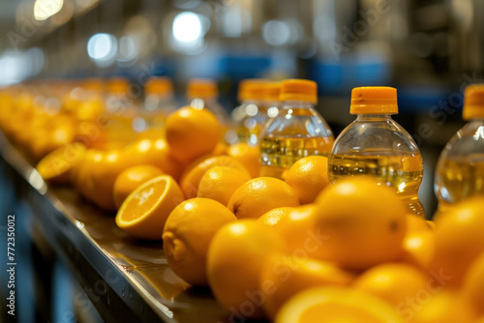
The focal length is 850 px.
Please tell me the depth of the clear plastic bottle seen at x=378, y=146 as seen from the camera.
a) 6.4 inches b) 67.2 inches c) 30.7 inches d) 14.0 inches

c

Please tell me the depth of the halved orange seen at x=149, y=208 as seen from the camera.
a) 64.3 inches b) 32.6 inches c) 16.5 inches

b

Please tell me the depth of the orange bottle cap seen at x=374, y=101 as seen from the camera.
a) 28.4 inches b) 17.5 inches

a

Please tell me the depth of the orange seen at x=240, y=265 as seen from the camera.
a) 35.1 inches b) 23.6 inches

b

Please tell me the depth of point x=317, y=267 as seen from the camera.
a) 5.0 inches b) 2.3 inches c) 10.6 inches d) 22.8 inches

d

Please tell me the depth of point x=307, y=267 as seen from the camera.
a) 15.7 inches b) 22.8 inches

b

